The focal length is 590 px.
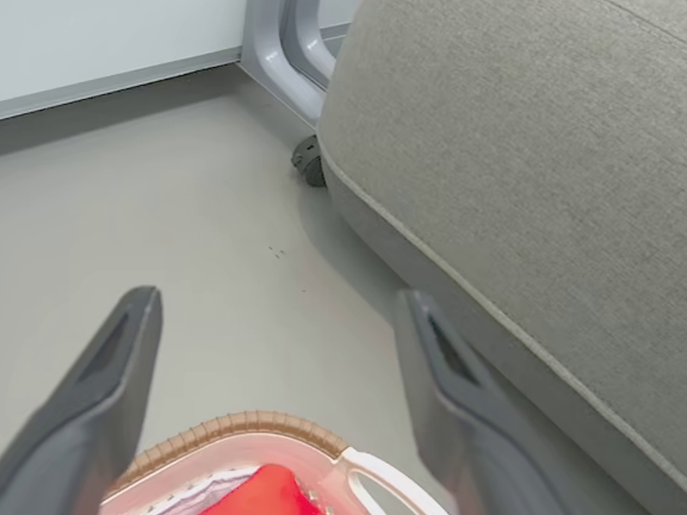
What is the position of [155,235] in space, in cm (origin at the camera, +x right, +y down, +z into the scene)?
(-19.0, -2.3, 57.5)

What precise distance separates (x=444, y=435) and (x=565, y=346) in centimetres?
37.3

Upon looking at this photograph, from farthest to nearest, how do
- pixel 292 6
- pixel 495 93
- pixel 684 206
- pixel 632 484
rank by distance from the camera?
pixel 292 6, pixel 632 484, pixel 495 93, pixel 684 206

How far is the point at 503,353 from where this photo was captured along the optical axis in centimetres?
48.5

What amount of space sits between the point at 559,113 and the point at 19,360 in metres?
0.438

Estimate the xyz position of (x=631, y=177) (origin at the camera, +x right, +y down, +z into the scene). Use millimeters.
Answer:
(166, -46, 362)

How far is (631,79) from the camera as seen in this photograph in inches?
14.07

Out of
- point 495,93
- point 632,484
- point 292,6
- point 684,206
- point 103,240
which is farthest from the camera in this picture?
point 292,6

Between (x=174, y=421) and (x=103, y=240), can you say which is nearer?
(x=174, y=421)

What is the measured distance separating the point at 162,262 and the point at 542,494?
52.2 cm

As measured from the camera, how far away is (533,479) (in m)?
0.074

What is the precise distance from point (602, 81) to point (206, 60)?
0.468m

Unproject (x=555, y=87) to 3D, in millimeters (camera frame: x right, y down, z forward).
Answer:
(129, -104, 379)

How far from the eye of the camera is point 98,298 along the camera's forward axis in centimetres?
50.5

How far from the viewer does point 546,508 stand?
7.1 cm

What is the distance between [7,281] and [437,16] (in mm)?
419

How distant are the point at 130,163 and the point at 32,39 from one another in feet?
0.538

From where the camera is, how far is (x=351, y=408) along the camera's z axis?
50.4 cm

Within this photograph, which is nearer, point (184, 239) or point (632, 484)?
point (632, 484)

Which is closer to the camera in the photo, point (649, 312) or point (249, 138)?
point (649, 312)

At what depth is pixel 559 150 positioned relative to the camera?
1.261ft

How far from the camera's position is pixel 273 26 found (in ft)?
2.285

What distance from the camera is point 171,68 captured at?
65.6 centimetres
